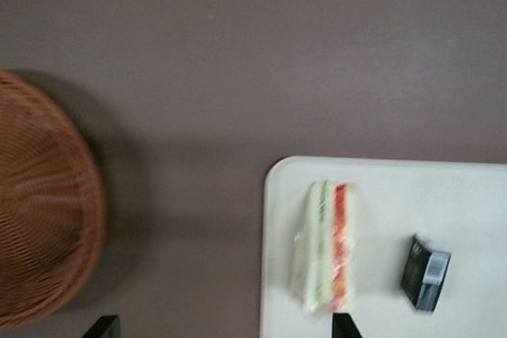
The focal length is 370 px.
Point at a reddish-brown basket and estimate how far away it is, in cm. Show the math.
Location: (40, 204)
Edges: (39, 91), (39, 318)
Span in pixels = 318 - 91 = 227 px
Real span: about 24.6 cm
Depth = focal length * real span / span in pixels = 370 * 24.6 / 227 = 40.1 cm
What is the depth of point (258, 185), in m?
0.435
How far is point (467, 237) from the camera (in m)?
0.444
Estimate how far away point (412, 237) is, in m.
0.444
